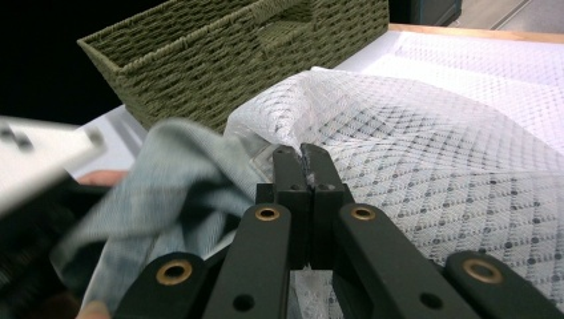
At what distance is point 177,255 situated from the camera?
0.061 meters

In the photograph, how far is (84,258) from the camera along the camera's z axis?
12.4 cm

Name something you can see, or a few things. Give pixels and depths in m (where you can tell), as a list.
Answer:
- mesh bag (431, 133)
- denim (173, 182): 0.126 m

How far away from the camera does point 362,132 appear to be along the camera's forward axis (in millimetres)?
205

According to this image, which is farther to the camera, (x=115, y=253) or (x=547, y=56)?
(x=547, y=56)

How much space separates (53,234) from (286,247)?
12.3 centimetres

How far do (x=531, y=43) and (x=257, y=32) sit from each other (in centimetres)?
30.0

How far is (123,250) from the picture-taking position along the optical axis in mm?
120

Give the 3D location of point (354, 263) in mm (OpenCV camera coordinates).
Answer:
(16, 23, 63)

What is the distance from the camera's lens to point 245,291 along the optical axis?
5.0 cm

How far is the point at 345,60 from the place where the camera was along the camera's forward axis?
0.404 metres

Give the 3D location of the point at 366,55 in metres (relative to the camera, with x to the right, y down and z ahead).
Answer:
(0.118, -0.145, 0.402)

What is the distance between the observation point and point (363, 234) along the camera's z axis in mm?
65

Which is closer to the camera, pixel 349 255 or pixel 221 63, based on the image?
pixel 349 255

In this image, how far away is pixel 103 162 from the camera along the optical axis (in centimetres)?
38.8

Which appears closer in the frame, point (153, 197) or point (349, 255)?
point (349, 255)

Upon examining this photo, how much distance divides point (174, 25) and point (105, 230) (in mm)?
454

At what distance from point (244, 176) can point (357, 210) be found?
0.193 feet
